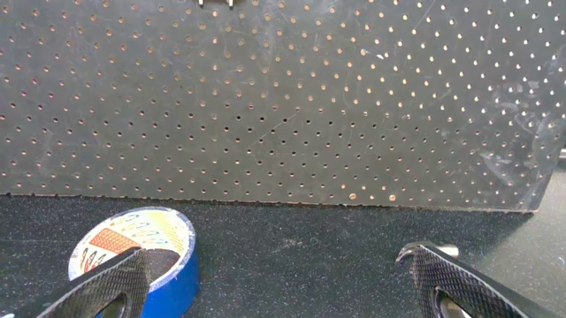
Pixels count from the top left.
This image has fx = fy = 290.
Along the image's vertical axis, the pegboard at (360, 102) is displaced from the tape roll at (152, 228) in this direction: up.
If the tape roll at (152, 228) were picked up and set down at the pegboard at (360, 102), it would have traveled across the image to the right.
